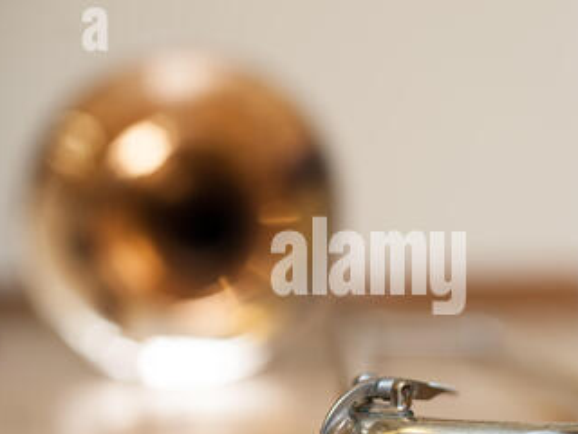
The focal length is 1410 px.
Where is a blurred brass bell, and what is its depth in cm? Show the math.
Position in the image: (172, 221)
Opposite edges: (129, 377), (215, 62)
Size in the image = sqrt((215 - 129)**2 + (377 - 62)**2) = 327 px
Actual size ~ 17.8 cm
Distance from the camera = focal length * actual size / size in the image = 1410 * 17.8 / 327 = 76.8 cm
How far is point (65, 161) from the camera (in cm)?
76.2
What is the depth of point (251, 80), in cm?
79.3
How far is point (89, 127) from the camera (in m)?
0.764
